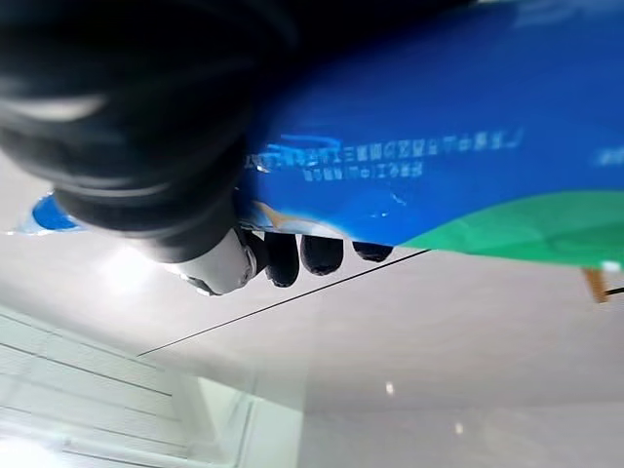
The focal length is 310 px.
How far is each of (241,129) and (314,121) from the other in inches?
0.71

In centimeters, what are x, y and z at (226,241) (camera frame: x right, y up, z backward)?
(-2.5, 0.2, -10.8)

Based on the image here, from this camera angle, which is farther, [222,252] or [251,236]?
[251,236]

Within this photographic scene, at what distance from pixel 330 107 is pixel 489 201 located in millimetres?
38

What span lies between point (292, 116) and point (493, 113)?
0.133ft

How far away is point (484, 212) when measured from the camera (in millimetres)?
63

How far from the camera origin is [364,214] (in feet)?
0.253

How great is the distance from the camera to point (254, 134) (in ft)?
0.259

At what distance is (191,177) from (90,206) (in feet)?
0.082

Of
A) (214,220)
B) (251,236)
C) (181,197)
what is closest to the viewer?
(181,197)

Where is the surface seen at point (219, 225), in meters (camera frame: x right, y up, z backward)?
(-0.024, 0.007, -0.096)

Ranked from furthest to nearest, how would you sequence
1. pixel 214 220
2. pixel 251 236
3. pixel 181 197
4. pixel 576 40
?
pixel 251 236 → pixel 214 220 → pixel 181 197 → pixel 576 40

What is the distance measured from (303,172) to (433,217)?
3.2 cm

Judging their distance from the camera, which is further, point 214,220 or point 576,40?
point 214,220

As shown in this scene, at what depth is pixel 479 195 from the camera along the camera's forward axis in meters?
0.061

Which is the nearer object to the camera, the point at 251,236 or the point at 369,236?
the point at 369,236

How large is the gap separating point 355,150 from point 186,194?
39 mm

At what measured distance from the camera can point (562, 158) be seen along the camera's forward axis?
0.169 ft

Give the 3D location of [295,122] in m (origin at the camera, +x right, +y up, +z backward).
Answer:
(0.000, 0.029, -0.072)

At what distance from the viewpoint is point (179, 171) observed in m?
0.063

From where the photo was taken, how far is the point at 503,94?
52mm

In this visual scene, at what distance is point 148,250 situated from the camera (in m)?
0.093

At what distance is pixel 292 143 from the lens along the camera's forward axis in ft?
0.245
